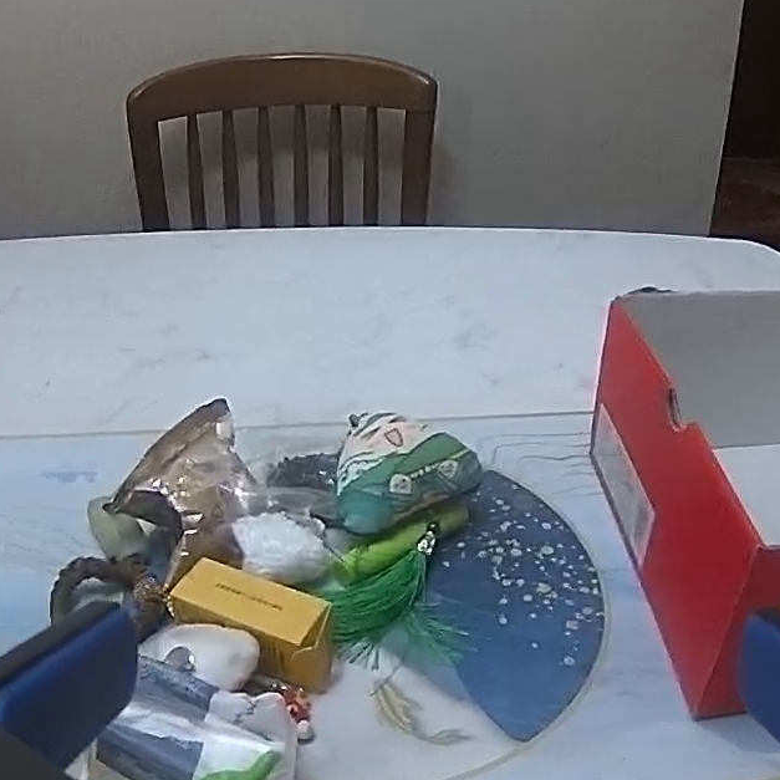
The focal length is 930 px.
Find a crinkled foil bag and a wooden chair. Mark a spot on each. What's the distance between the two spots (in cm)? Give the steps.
Crinkled foil bag: at (189, 460), depth ≈ 46.1 cm
Wooden chair: at (284, 144), depth ≈ 134.8 cm
Gap across the image ≈ 42.5 cm
Depth gap = 134.8 - 46.1 = 88.7 cm
Total distance = √(gap across the image² + depth gap²) = √(42.5² + 88.7²) = 98.4 cm
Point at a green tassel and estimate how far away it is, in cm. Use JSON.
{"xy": [396, 600], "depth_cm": 44.3}
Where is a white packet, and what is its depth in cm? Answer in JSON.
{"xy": [203, 773], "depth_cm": 30.3}
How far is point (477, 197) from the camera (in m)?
1.528
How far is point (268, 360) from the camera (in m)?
0.636
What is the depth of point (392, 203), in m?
1.414
